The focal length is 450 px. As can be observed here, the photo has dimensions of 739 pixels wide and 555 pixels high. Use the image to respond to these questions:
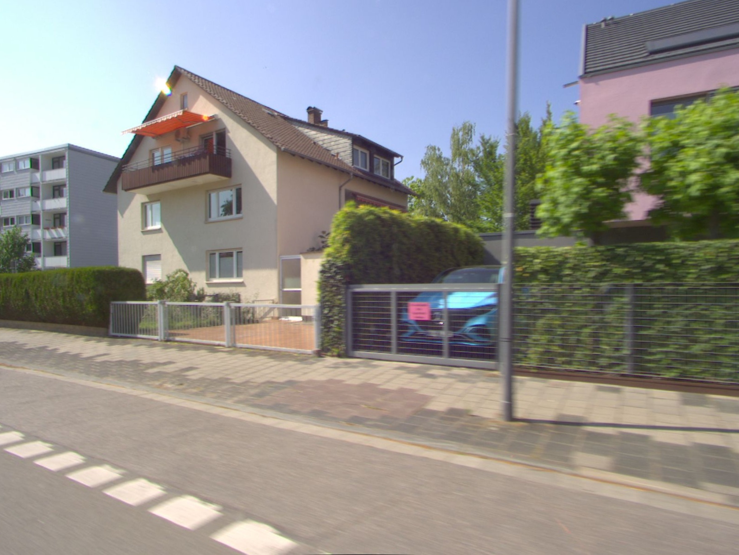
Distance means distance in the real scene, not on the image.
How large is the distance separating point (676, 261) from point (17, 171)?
56.7 m

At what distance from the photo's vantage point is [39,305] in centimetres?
1470

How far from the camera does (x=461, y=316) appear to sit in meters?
7.79

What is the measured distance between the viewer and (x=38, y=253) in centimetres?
4459

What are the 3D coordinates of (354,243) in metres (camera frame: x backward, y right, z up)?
(-8.98, -0.31, 0.64)

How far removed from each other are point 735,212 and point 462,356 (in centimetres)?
455

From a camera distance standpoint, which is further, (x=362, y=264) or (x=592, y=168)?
(x=362, y=264)

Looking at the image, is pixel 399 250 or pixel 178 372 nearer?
pixel 178 372

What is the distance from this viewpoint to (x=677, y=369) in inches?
238

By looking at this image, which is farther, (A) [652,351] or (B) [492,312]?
(B) [492,312]

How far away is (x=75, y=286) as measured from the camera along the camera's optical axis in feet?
43.5

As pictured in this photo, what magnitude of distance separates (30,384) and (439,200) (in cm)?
3984

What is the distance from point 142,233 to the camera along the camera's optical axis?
81.0 feet

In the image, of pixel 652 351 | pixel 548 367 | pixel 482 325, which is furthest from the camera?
pixel 482 325

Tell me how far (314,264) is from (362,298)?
9.29m

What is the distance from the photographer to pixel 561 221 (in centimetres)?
732

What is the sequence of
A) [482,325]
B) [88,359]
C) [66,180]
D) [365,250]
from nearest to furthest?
[482,325]
[365,250]
[88,359]
[66,180]

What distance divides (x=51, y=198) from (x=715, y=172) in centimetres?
5288

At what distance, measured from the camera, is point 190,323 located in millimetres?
16055

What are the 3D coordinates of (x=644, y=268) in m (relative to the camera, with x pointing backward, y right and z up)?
(-6.26, 3.73, 0.11)

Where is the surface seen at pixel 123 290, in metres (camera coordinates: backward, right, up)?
(-13.31, -7.34, -0.37)

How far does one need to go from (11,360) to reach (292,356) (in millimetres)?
6500

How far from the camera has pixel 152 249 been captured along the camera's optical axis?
24.1 meters
